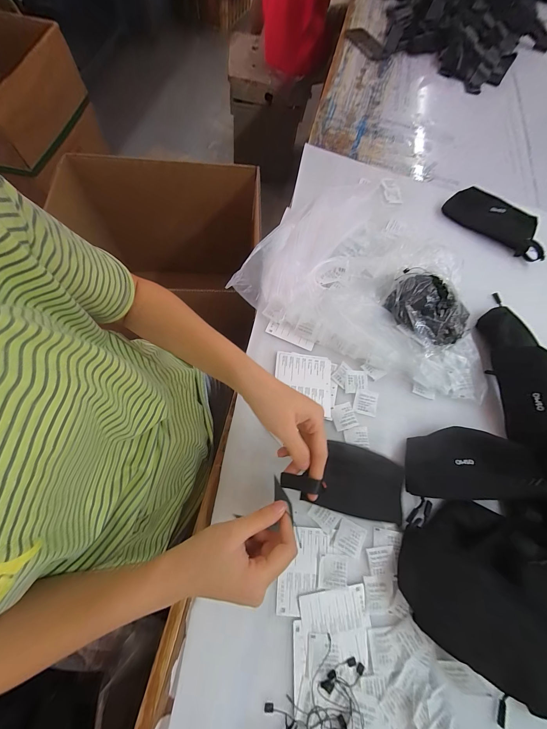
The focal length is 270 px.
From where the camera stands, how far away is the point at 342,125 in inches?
28.58

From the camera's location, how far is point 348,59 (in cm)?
84.6

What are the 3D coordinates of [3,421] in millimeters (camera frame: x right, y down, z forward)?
(-181, 38, 171)

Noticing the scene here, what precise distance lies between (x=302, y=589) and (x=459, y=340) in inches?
18.43

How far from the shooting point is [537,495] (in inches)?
16.30

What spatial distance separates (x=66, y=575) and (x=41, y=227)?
0.347m

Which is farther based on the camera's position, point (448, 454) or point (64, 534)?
point (448, 454)

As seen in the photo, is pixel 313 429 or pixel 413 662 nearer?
pixel 313 429

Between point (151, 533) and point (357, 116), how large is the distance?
3.564 feet

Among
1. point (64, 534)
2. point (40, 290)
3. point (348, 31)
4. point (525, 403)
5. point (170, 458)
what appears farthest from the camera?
point (348, 31)

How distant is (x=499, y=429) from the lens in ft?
1.582

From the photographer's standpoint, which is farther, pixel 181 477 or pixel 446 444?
pixel 446 444

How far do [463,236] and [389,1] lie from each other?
3.940 feet

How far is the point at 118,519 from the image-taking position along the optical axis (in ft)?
0.972

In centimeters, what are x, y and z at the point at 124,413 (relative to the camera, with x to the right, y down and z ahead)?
(-15.3, 5.0, 26.8)

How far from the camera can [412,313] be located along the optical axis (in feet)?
1.603

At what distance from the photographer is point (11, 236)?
6.80 inches

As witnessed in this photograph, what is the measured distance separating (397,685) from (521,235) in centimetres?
80.7

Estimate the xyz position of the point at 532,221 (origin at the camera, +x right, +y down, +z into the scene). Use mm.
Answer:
(545, -306, 601)

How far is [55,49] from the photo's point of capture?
1033mm

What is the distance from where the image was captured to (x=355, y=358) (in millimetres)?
484

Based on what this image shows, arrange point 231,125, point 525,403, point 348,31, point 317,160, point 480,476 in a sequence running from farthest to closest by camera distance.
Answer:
point 231,125, point 348,31, point 317,160, point 525,403, point 480,476

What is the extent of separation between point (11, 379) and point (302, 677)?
452 mm
